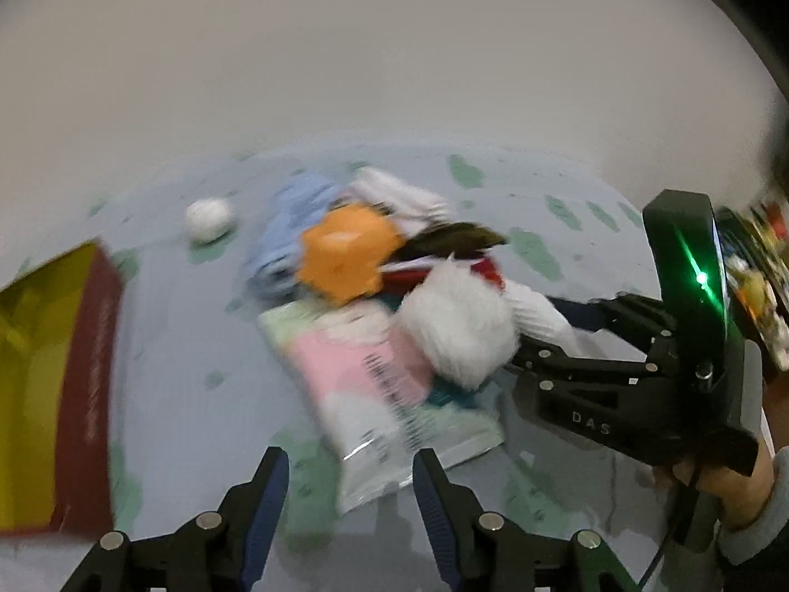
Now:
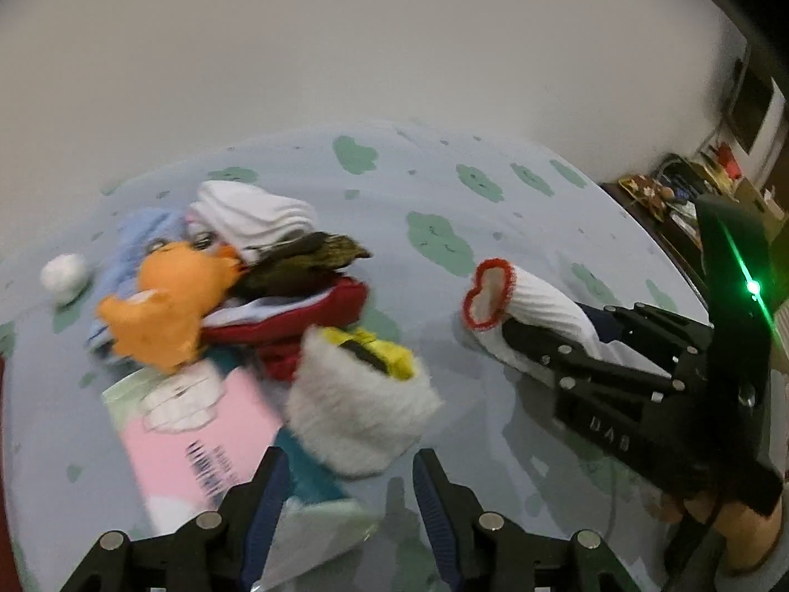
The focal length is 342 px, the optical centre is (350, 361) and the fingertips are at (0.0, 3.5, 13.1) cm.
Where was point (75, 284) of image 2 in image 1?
[222, 226]
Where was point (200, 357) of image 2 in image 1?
[374, 294]
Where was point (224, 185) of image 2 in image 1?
[381, 173]
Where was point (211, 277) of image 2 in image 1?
[390, 236]
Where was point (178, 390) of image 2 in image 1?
[354, 316]
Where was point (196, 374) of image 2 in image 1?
[368, 307]
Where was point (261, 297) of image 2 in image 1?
[427, 260]
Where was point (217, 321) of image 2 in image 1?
[396, 268]
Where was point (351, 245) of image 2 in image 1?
[493, 234]
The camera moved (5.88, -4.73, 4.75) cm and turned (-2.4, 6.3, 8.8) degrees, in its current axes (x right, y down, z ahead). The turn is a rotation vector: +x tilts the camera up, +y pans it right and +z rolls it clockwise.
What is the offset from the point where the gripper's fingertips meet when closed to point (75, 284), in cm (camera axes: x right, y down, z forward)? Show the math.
Same point in image 1: (222, 226)
Lens distortion: too large to triangulate
Depth ≈ 20.3 cm
Right of the camera ≈ -22.1 cm
Down from the camera ≈ -6.2 cm
Offset = (right, down, depth) − fingertips = (-22.1, -6.2, 20.3) − (0.0, 3.5, 13.1) = (-22.1, -9.7, 7.2) cm
If I closed now, would that point be between the fingertips? no
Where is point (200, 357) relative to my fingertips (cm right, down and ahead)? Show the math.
Same point in image 1: (374, 294)
Lens distortion: too large to triangulate
Depth ≈ 16.6 cm
Right of the camera ≈ -7.8 cm
Down from the camera ≈ -0.2 cm
Offset = (right, down, depth) − fingertips = (-7.8, -0.2, 16.6) − (0.0, 3.5, 13.1) = (-7.8, -3.7, 3.5) cm
If I closed now, would that point be between the fingertips? no
